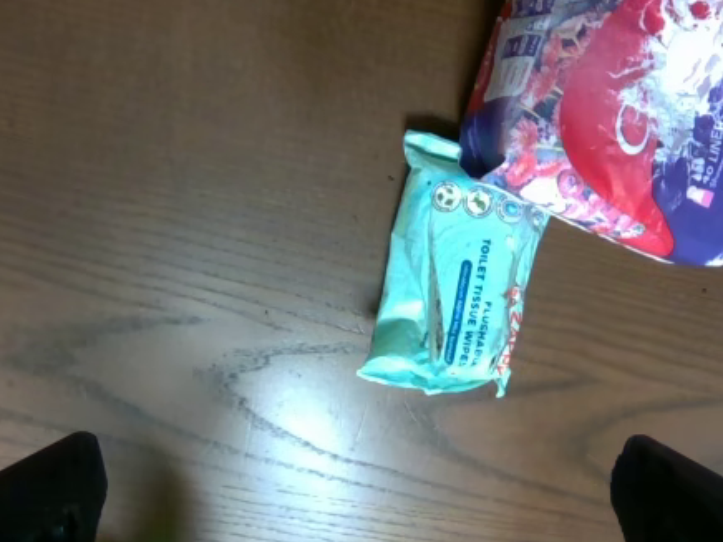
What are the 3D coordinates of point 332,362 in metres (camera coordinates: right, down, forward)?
(-0.016, 0.050, 0.292)

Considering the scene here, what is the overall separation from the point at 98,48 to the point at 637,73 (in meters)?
0.230

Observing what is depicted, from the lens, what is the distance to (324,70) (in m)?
0.256

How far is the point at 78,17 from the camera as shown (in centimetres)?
24.2

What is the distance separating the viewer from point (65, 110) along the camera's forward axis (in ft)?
0.824

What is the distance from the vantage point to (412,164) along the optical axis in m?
0.254

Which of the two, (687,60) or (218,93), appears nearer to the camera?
(687,60)

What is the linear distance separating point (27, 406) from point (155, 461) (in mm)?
74

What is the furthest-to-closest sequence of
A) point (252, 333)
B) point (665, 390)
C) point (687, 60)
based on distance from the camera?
point (665, 390) → point (252, 333) → point (687, 60)

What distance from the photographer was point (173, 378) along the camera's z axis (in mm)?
288

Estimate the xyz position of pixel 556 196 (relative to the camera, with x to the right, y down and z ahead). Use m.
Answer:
(0.076, -0.029, 0.210)

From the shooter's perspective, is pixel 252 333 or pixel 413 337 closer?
pixel 413 337

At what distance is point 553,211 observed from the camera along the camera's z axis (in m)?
0.217

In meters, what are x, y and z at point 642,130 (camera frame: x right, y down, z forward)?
(0.106, -0.053, 0.204)

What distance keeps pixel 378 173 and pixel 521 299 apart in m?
0.092

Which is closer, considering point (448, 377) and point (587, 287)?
point (448, 377)

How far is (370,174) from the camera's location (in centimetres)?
26.9

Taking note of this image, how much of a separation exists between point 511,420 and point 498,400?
0.015 m

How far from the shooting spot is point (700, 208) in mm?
217

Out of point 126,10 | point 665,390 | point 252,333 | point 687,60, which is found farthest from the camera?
point 665,390

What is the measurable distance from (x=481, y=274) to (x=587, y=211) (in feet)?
0.178

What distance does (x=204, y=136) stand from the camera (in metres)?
0.259

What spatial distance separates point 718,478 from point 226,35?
24.9cm
